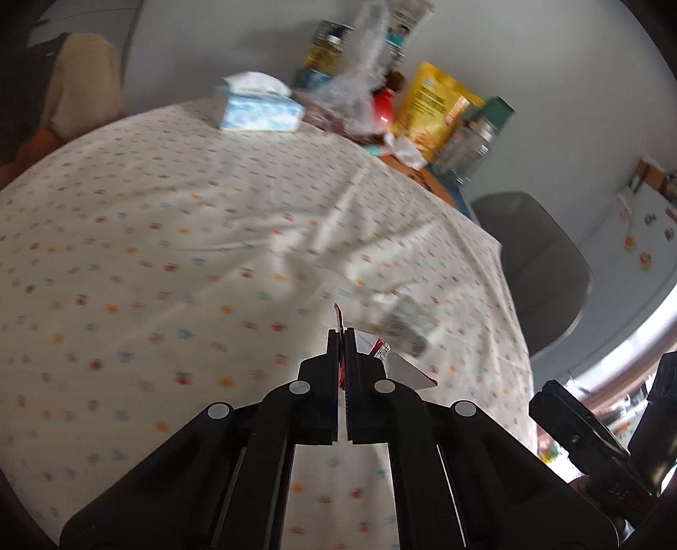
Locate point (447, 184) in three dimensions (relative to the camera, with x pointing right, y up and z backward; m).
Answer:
(0.320, 0.254, -0.686)

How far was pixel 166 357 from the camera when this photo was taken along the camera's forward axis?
0.119m

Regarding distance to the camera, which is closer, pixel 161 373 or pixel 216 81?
pixel 161 373

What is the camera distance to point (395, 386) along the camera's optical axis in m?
0.078

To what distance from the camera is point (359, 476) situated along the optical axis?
0.120 meters

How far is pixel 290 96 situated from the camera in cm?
45.9

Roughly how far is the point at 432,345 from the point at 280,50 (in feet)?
3.591

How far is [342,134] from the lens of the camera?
19.90 inches

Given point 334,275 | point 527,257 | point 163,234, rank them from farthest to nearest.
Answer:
point 527,257, point 334,275, point 163,234

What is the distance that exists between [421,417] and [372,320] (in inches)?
5.68

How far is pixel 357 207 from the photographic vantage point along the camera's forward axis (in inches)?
12.71

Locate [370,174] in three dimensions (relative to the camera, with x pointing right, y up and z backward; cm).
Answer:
(5.6, 16.7, -42.7)

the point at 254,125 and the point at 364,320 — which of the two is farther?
the point at 254,125

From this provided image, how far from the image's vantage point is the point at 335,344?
11.0cm

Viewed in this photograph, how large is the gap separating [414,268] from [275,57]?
1.006 metres

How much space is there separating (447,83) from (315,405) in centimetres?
78.9

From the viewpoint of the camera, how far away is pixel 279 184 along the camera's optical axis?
0.926 feet

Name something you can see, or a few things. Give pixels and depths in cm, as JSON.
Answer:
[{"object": "blue tissue box", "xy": [258, 108], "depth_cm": 32.7}]
